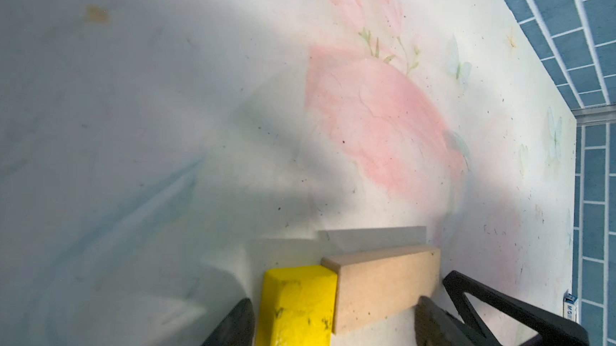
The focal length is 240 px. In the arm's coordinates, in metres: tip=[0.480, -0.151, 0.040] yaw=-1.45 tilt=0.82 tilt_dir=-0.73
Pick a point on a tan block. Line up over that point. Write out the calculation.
Tan block: pixel (385, 284)
Going straight down, the gripper lands at: (318, 290)
Offset right in the picture ≈ 0.042 m
Offset up in the picture ≈ -0.008 m, ignoring height (the point only appears above the landing spot because of the viewpoint)
Picture right, in the arm's axes = (cos(yaw), sin(yaw)) = (cos(-1.45), sin(-1.45)) = (0.121, -0.993)
Picture up, in the arm's axes = (-sin(yaw), cos(yaw)) = (0.993, 0.121)
Move = offset right × picture right + offset up × picture up = 0.042 × (0.121, -0.993) + (-0.008) × (0.993, 0.121) = (-0.003, -0.043) m
Goal = tip + move = (0.480, -0.151) + (-0.003, -0.043) = (0.477, -0.194) m
Distance to move = √((-0.003)² + (-0.043)²) = 0.043 m
Lined up before moving (within 0.02 m)? 0.043 ≥ 0.02, so no
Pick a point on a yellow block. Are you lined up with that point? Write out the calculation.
Yellow block: pixel (296, 314)
Going straight down, the gripper lands at: (318, 290)
Offset right in the picture ≈ -0.011 m
Offset up in the picture ≈ -0.006 m
Picture right, in the arm's axes = (cos(yaw), sin(yaw)) = (cos(-1.45), sin(-1.45)) = (0.121, -0.993)
Picture up, in the arm's axes = (-sin(yaw), cos(yaw)) = (0.993, 0.121)
Move = offset right × picture right + offset up × picture up = -0.011 × (0.121, -0.993) + (-0.006) × (0.993, 0.121) = (-0.007, 0.010) m
Goal = tip + move = (0.480, -0.151) + (-0.007, 0.010) = (0.473, -0.141) m
Distance to move = √((-0.007)² + 0.010²) = 0.012 m
Lined up (within 0.02 m)? 0.012 < 0.02, so yes
